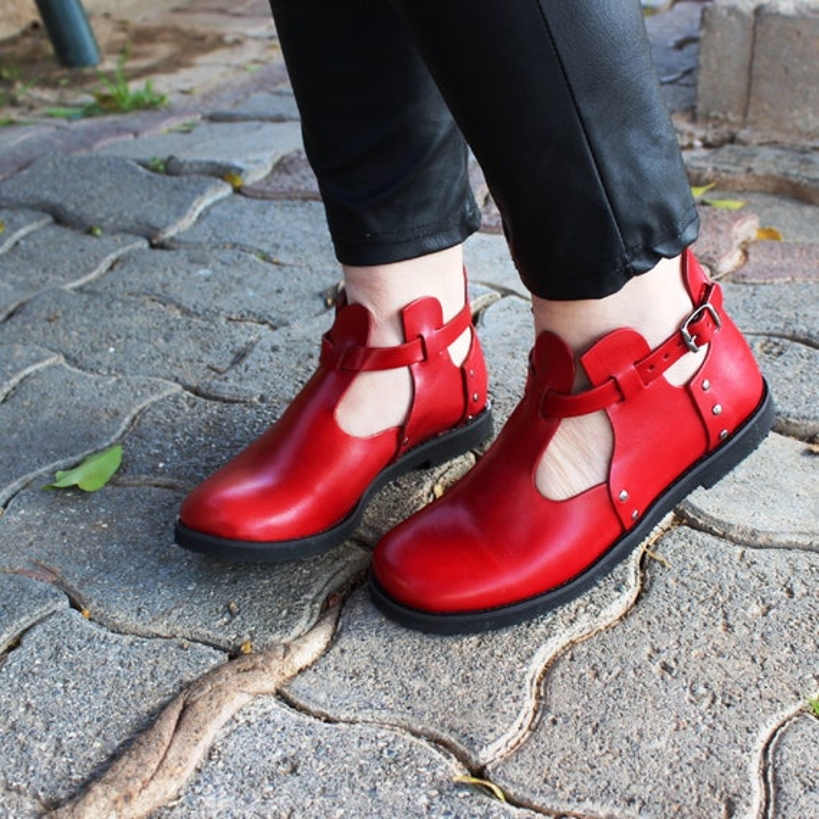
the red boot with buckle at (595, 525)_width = 9.7 cm
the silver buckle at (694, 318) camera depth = 87.3 cm
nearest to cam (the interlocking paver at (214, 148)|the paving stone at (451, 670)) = the paving stone
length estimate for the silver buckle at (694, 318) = 2.6 cm
